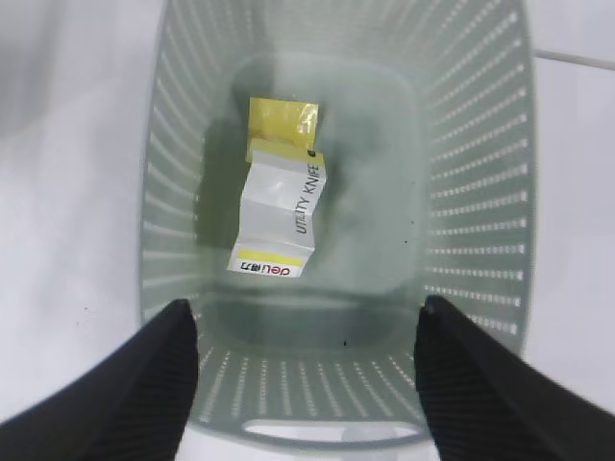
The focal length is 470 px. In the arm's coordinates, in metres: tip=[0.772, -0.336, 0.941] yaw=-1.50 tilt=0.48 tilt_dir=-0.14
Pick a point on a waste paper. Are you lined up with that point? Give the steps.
Waste paper: pixel (278, 211)
Spot straight below the gripper: (276, 273)
Offset right in the picture ~ 0.000 m
Offset up in the picture ~ 0.030 m
Picture right, in the arm's axes = (cos(yaw), sin(yaw)) = (cos(-1.50), sin(-1.50)) = (0.071, -0.997)
Picture up, in the arm's axes = (-sin(yaw), cos(yaw)) = (0.997, 0.071)
Move = offset right * picture right + offset up * picture up = 0.000 * (0.071, -0.997) + 0.030 * (0.997, 0.071) = (0.030, 0.002) m
New position = tip + move = (0.772, -0.336) + (0.030, 0.002) = (0.802, -0.334) m
Distance to move = sqrt(0.030**2 + 0.002**2) = 0.030 m
Lined up (within 0.02 m)? 0.030 >= 0.02, so no
